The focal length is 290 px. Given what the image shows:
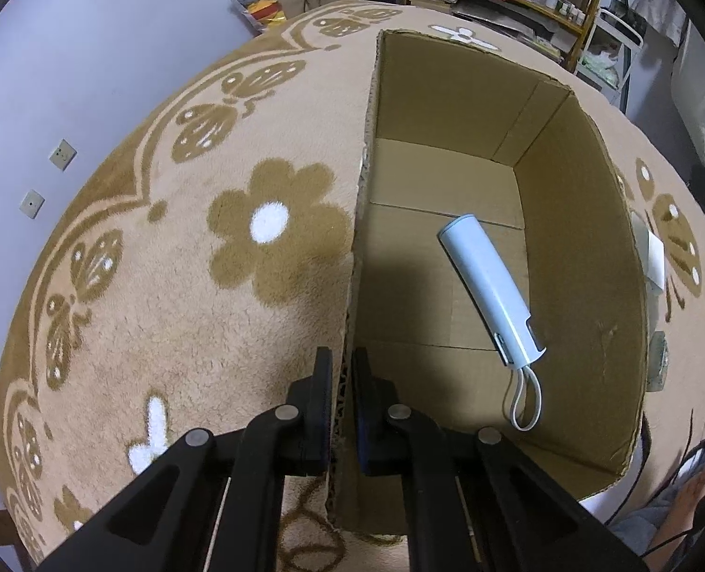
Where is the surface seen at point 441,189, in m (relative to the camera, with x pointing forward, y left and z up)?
(0.213, -0.071, 0.076)

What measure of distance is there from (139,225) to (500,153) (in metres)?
0.334

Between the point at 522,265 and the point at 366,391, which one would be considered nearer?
the point at 366,391

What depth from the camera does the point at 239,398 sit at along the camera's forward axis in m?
0.172

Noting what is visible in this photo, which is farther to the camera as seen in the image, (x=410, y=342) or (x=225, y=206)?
(x=225, y=206)

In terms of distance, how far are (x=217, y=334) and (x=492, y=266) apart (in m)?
0.190

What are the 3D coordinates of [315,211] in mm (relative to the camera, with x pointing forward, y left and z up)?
(209, 27, 55)

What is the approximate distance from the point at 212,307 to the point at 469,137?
0.790 feet

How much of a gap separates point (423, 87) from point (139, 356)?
29.1cm

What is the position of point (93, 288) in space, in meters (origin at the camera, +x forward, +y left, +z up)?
(0.194, 0.245, -0.004)

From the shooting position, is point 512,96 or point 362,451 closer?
point 362,451

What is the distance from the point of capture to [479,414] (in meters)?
0.171

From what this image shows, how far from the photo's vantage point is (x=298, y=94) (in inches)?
9.97

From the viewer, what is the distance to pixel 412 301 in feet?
0.628

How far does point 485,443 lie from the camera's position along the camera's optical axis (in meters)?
0.065

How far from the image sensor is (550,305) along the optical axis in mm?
169

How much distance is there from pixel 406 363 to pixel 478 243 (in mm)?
91

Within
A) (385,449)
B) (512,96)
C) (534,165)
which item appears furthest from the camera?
(534,165)

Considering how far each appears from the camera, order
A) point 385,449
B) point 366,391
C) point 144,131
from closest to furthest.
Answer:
point 385,449 < point 366,391 < point 144,131

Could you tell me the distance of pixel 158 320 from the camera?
0.186 m

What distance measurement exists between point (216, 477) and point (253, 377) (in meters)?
0.119

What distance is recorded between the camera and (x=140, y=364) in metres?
0.176

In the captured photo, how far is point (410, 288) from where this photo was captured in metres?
0.193
